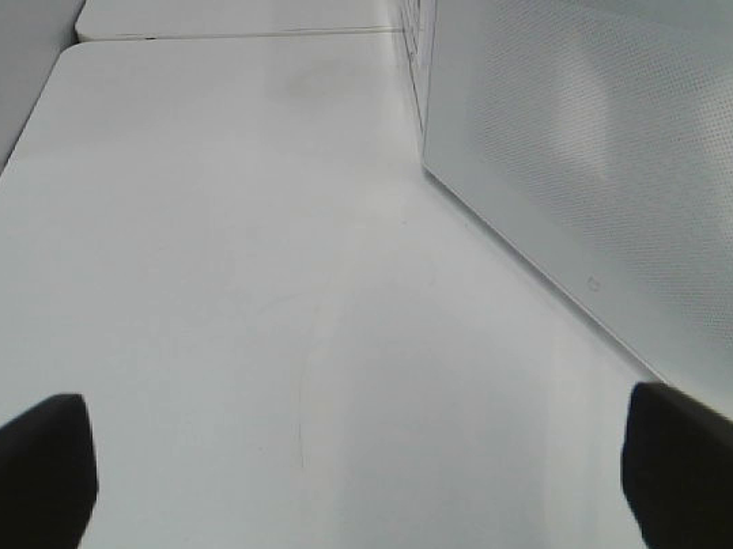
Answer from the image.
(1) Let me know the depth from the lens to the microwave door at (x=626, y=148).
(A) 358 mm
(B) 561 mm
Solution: (A)
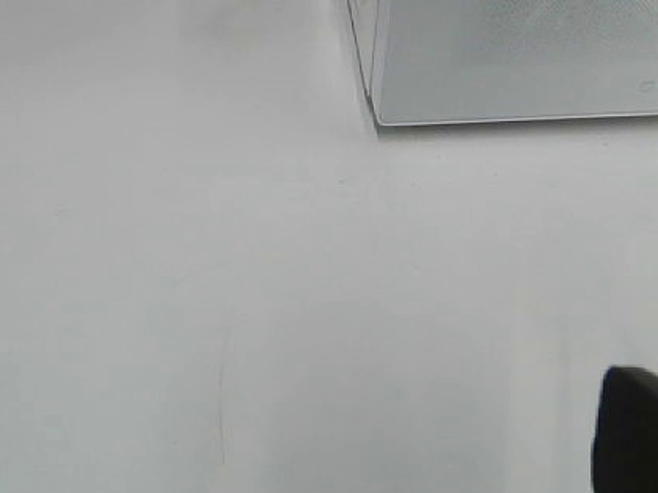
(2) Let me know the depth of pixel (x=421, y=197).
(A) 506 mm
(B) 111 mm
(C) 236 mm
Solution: (A)
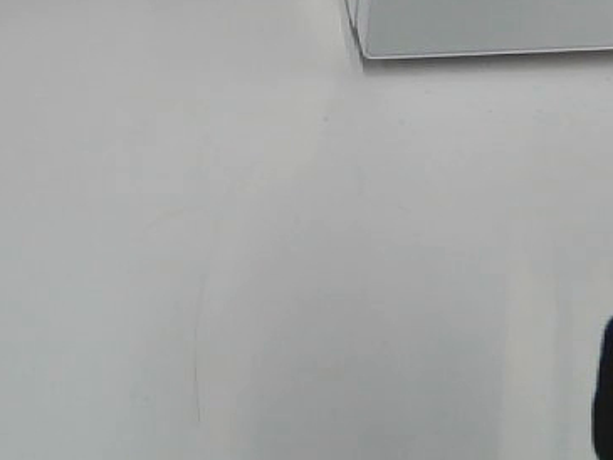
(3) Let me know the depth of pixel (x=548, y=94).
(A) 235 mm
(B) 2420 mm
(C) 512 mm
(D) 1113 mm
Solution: (C)
